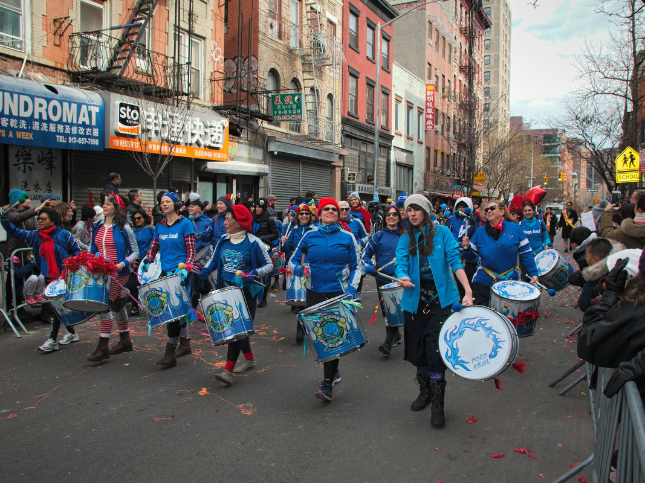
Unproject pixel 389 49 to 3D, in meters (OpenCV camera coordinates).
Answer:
(4.36, -12.52, 34.04)

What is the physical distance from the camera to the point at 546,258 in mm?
8485

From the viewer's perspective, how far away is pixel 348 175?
29.7 meters

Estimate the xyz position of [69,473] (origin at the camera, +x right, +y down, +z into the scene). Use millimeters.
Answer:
(-1771, 1624, 3679)

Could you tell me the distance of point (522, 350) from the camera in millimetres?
7106

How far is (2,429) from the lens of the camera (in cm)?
439

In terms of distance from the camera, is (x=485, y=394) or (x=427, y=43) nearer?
(x=485, y=394)

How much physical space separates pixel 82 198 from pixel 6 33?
440 cm

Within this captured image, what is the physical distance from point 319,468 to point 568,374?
2.98 m

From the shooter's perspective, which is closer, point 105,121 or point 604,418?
point 604,418

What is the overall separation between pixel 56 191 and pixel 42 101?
2.82 metres

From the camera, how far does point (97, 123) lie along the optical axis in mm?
13430

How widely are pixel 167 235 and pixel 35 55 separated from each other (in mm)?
9424

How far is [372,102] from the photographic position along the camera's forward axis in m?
32.2

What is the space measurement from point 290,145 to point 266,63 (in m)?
3.58

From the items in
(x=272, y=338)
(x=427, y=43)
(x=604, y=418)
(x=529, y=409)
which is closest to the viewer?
(x=604, y=418)

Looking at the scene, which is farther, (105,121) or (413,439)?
(105,121)

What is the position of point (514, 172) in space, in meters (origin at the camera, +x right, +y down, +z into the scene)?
(16.18, -5.78, 44.03)

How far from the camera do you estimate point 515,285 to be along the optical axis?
235 inches

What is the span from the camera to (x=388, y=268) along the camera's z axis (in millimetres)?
7125

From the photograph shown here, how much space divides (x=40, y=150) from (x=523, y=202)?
38.9 feet

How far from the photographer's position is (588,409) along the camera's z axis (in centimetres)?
498

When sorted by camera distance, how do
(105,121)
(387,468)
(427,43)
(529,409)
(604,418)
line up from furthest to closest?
(427,43)
(105,121)
(529,409)
(387,468)
(604,418)
